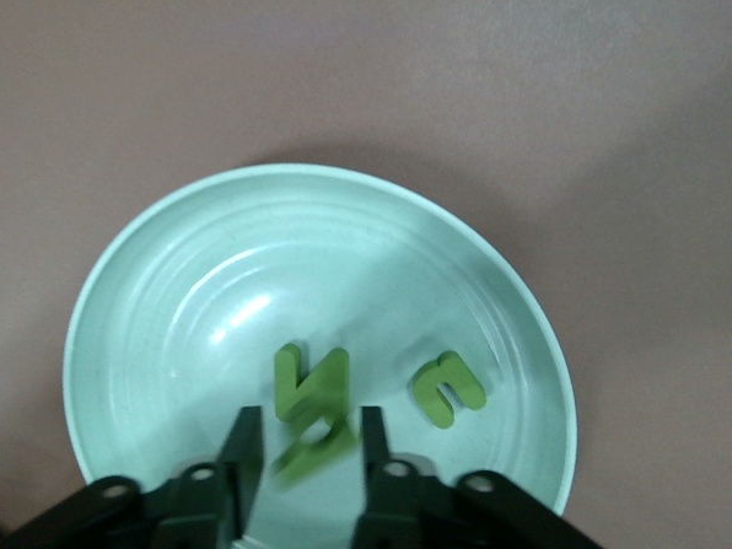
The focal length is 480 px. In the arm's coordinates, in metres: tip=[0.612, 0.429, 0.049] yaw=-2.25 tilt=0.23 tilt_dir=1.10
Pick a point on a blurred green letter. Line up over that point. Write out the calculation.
Blurred green letter: pixel (311, 452)
Where the gripper would land: (328, 397)
Gap right in the image: about -0.008 m
Gap up in the image: about -0.025 m
Image right, in the arm's axes = (cos(yaw), sin(yaw)) = (cos(-2.25), sin(-2.25)) = (-0.628, -0.778)
Image up, in the arm's axes = (-sin(yaw), cos(yaw)) = (0.778, -0.628)
Move = gap right * image right + gap up * image up = -0.008 * (-0.628, -0.778) + (-0.025) * (0.778, -0.628) = (-0.014, 0.022) m
Target = tip + move = (0.612, 0.429) + (-0.014, 0.022) = (0.598, 0.451) m
Distance to move = sqrt((-0.014)^2 + 0.022^2) = 0.026 m
Lined up already (within 0.02 m)? 0.026 >= 0.02, so no
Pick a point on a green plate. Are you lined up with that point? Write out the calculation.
Green plate: pixel (193, 279)
Where the gripper would land: (328, 397)
Gap right in the image: about -0.059 m
Gap up in the image: about 0.045 m
Image right, in the arm's axes = (cos(yaw), sin(yaw)) = (cos(-2.25), sin(-2.25)) = (-0.628, -0.778)
Image up, in the arm's axes = (-sin(yaw), cos(yaw)) = (0.778, -0.628)
Move = gap right * image right + gap up * image up = -0.059 * (-0.628, -0.778) + 0.045 * (0.778, -0.628) = (0.072, 0.018) m
Target = tip + move = (0.612, 0.429) + (0.072, 0.018) = (0.684, 0.447) m
Distance to move = sqrt(0.072^2 + 0.018^2) = 0.074 m
Lined up (within 0.02 m)? 0.074 >= 0.02, so no
